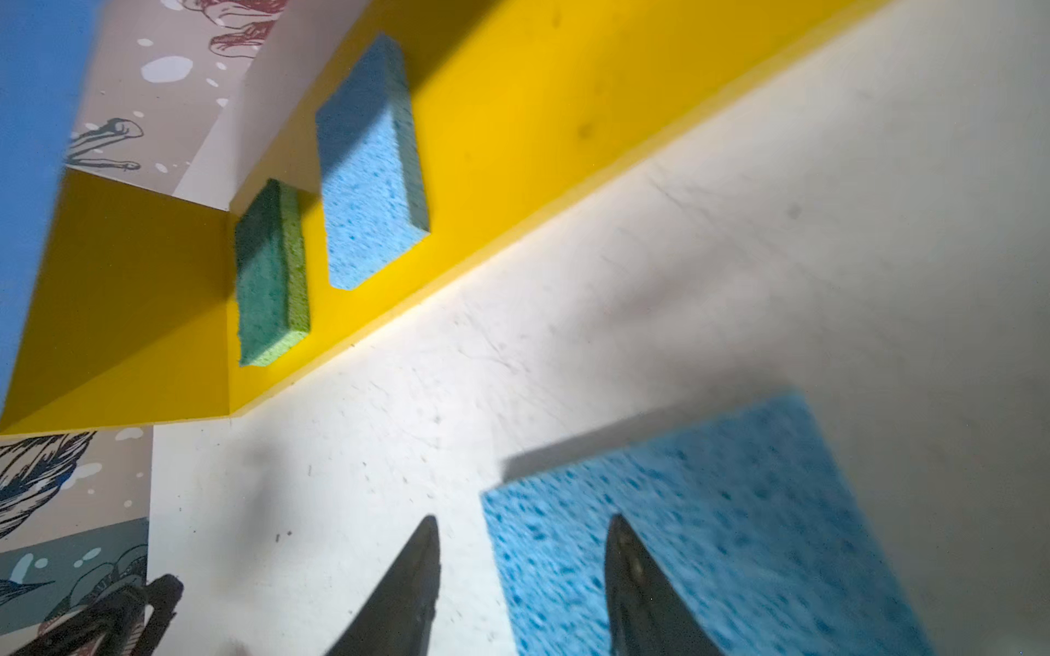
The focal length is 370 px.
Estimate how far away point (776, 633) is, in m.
0.10
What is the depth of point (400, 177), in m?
0.19
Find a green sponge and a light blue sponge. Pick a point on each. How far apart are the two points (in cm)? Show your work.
Green sponge: at (271, 256), depth ~ 25.7 cm
Light blue sponge: at (377, 222), depth ~ 19.6 cm
Gap across the image ~ 9.8 cm
Depth gap = 25.7 - 19.6 = 6.1 cm
Total distance = sqrt(gap across the image**2 + depth gap**2) = sqrt(9.8**2 + 6.1**2) = 11.5 cm
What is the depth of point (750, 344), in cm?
11.8
